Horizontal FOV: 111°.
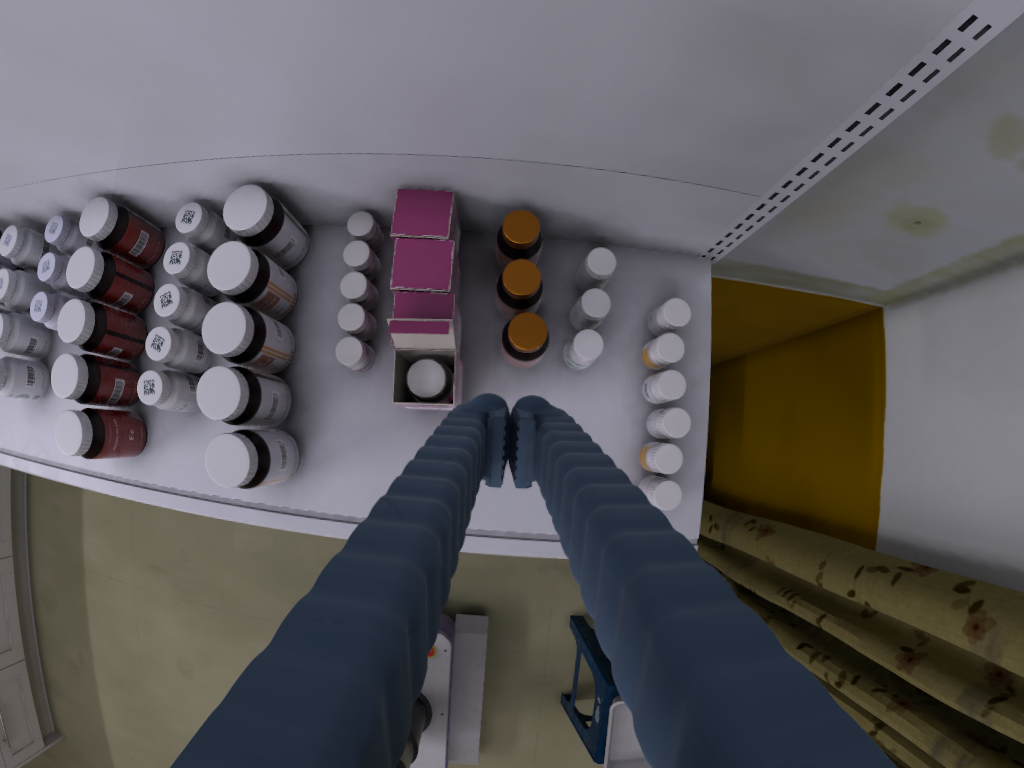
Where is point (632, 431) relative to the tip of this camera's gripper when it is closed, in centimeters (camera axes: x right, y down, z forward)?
(12.8, 1.9, 24.2)

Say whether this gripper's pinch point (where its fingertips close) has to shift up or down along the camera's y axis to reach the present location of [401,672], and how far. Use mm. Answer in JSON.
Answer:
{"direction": "down", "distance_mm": 20}

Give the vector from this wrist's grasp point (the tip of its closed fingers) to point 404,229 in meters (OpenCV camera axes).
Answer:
(-0.094, -0.169, 0.150)

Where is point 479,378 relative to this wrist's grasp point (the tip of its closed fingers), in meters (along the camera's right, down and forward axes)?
(-0.032, -0.037, 0.242)

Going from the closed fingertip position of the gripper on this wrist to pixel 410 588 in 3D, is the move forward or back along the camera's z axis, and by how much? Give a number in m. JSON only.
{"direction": "back", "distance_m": 0.201}

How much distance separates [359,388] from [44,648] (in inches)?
99.76

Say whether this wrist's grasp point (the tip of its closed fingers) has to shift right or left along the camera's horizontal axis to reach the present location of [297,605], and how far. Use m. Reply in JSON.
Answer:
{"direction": "left", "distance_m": 0.038}

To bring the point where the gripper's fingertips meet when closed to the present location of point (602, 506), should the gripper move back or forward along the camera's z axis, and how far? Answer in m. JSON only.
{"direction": "back", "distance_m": 0.149}

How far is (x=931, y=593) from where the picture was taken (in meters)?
0.482

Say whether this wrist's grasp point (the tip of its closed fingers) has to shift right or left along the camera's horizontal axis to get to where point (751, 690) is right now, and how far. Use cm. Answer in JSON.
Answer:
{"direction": "right", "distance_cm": 3.9}

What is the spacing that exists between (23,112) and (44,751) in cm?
314.2

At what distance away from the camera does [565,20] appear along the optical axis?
0.767ft

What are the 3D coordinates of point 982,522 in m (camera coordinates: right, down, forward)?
(0.641, 0.189, 0.502)

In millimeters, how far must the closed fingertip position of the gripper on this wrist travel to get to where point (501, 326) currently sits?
264

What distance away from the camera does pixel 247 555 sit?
163.4 cm

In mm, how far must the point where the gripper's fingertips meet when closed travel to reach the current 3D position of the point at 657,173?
251

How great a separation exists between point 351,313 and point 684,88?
355 mm

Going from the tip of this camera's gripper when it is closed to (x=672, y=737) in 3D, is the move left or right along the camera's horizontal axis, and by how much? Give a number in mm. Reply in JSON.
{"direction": "right", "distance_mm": 30}

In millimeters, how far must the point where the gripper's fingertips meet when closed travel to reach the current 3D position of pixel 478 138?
226

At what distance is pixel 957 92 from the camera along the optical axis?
0.813 ft
